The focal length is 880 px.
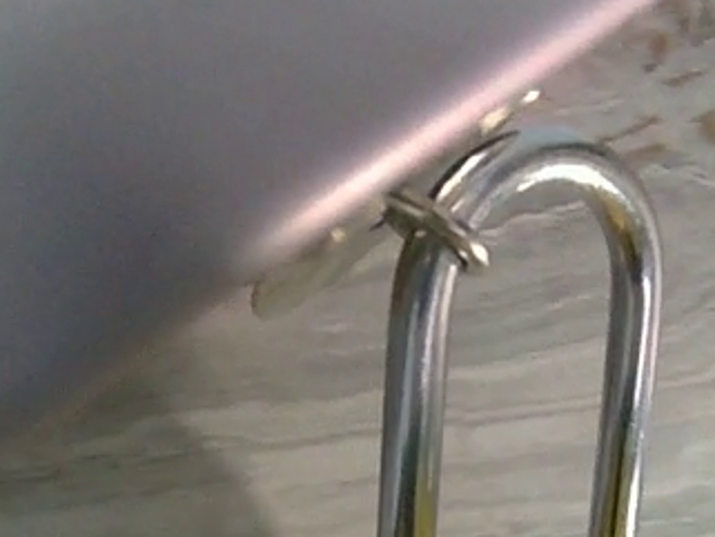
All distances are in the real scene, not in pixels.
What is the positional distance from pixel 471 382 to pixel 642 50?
47mm

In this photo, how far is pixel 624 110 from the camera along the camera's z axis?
0.358ft

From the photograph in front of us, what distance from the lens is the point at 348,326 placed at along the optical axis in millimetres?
101

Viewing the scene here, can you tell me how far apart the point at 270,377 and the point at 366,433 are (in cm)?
1.3

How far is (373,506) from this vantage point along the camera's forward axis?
10.0cm

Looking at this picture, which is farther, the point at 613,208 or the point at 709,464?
the point at 709,464

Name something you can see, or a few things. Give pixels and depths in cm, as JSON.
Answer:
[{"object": "tin", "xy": [101, 81], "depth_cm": 9.5}, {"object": "key", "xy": [308, 284], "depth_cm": 10.0}]

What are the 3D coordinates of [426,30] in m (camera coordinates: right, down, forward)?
(0.008, -0.027, 0.102)

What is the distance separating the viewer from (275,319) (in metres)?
0.100

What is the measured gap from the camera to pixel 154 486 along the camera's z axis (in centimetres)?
9.6

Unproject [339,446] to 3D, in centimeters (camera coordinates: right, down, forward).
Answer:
(-0.2, 2.0, 10.0)

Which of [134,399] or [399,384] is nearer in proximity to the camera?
[399,384]

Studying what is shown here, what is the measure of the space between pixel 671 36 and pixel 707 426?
0.050 m

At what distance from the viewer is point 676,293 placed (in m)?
0.108

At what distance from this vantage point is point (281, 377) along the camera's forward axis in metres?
0.099

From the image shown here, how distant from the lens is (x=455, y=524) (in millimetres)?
101
